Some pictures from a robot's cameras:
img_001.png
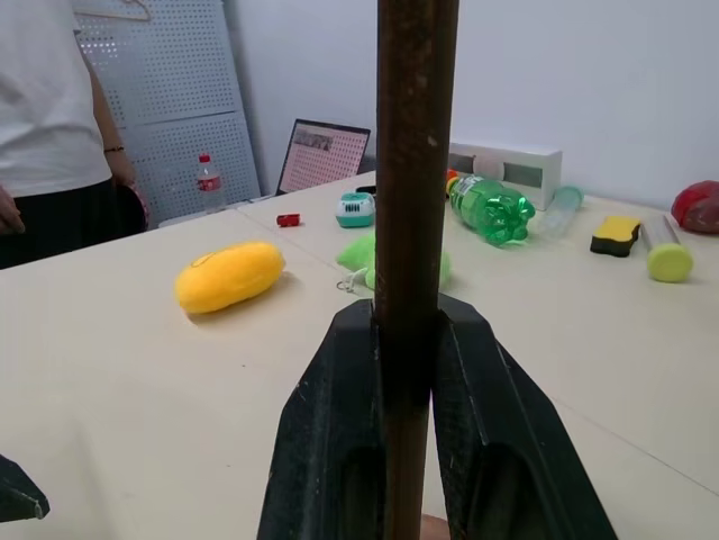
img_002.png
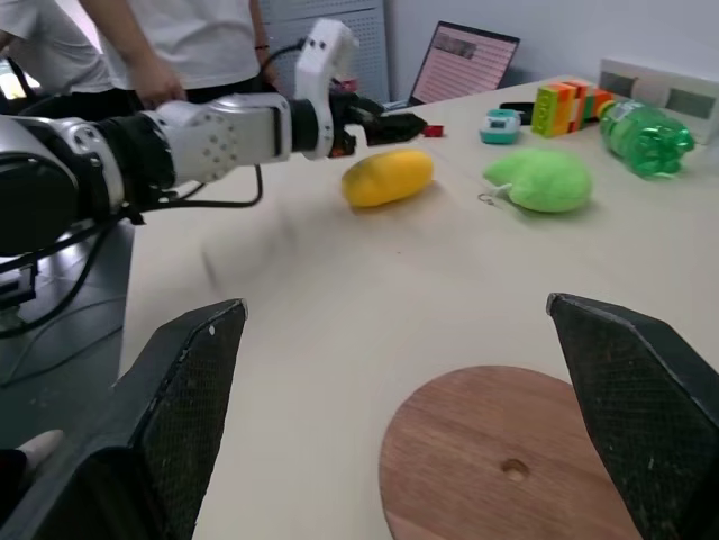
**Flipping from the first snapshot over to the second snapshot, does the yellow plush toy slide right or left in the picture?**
right

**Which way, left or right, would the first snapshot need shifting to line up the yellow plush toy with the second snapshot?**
right

